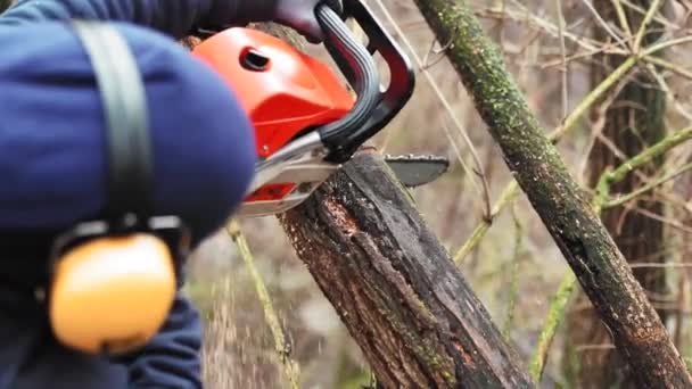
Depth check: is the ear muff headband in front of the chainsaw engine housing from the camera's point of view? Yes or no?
Yes.
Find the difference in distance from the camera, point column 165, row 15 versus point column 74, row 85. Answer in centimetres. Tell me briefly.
Roughly 47.4 centimetres farther from the camera.
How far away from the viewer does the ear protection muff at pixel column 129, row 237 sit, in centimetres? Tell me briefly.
Roughly 117.6 centimetres from the viewpoint.
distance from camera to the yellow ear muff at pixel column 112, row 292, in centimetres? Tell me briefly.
Close to 115.9 centimetres.
